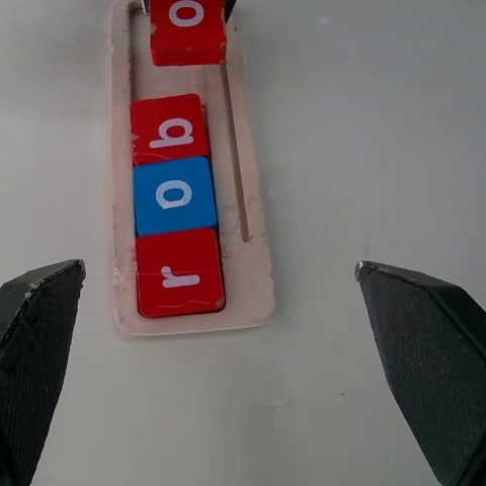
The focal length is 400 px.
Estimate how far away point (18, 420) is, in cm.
6.7
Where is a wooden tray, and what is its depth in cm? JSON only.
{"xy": [139, 80], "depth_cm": 18.6}
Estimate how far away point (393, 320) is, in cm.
8.4
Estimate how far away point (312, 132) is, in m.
0.172
